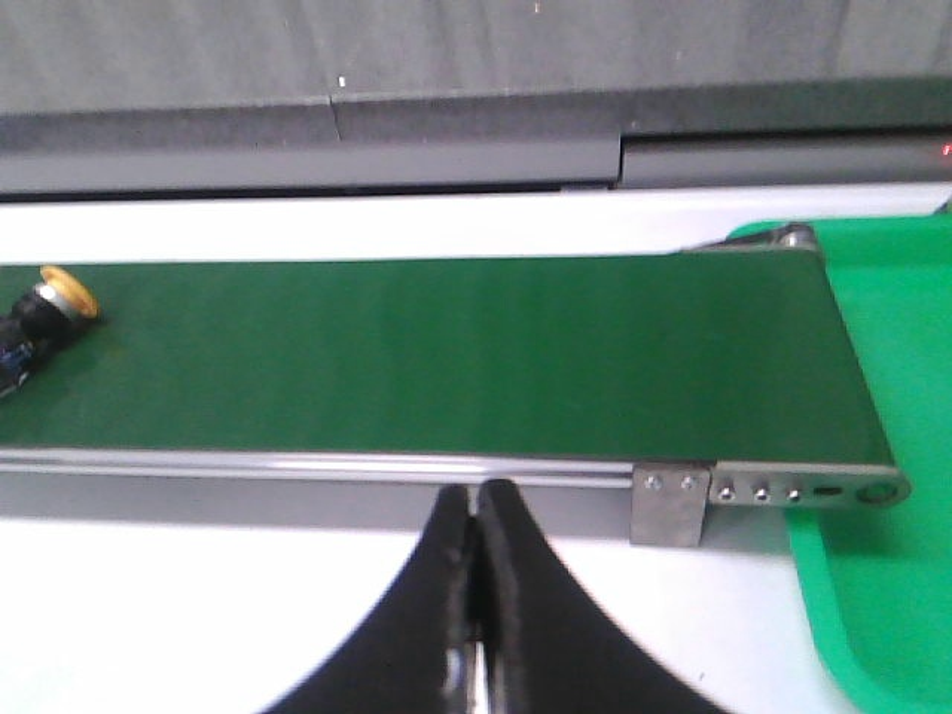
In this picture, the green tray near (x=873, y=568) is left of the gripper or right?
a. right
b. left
a.
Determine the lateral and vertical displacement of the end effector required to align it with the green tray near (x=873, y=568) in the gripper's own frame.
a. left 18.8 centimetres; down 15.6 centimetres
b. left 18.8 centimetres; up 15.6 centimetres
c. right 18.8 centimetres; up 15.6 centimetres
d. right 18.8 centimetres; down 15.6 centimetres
d.
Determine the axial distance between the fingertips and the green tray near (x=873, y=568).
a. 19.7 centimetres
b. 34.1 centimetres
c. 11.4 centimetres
a.
